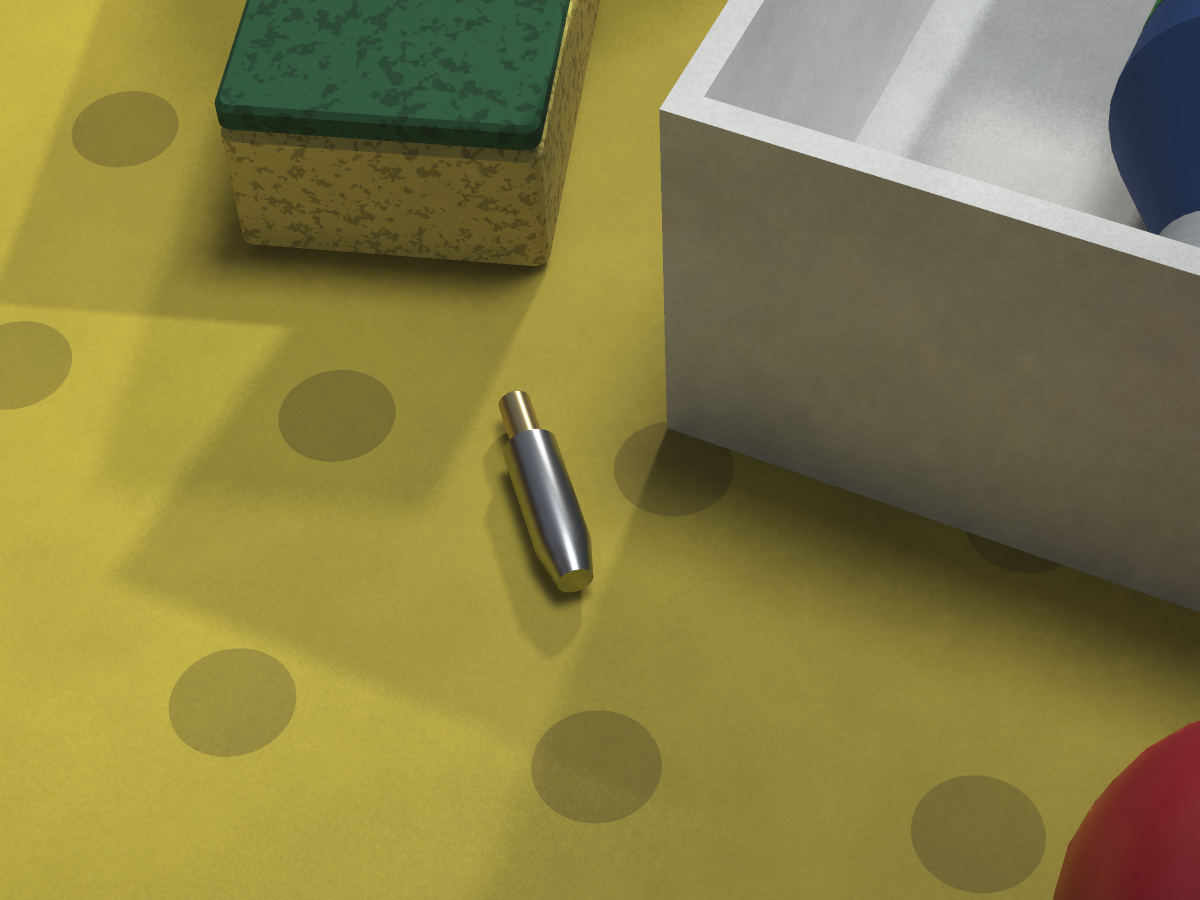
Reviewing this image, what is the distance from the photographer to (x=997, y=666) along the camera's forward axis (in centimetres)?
40.4

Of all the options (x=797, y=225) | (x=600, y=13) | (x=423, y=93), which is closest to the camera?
(x=797, y=225)

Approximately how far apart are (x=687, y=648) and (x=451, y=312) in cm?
8.2

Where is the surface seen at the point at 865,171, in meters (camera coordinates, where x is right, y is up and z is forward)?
(0.038, 0.040, 0.367)

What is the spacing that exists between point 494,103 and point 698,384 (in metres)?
0.059

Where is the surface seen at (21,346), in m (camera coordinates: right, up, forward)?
(-0.101, 0.018, 0.452)

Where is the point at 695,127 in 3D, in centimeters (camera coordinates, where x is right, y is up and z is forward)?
(1.4, 4.7, 37.5)

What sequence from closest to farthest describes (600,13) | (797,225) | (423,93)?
(797,225) < (423,93) < (600,13)

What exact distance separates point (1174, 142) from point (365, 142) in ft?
0.441

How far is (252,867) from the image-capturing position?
38.7cm

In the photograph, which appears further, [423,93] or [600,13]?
[600,13]

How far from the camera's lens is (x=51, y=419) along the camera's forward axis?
1.448ft

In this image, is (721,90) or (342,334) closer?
(721,90)

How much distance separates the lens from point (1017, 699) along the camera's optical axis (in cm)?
40.0

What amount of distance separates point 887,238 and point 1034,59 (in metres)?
0.122

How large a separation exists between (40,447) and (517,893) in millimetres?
120

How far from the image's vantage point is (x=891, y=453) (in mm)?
413

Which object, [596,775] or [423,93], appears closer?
[596,775]

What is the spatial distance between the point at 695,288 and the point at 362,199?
7.4cm

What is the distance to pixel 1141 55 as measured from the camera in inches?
16.43

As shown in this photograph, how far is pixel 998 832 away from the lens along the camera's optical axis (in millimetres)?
386

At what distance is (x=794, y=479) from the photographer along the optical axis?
0.428 m

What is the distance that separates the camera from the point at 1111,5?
1.608 ft
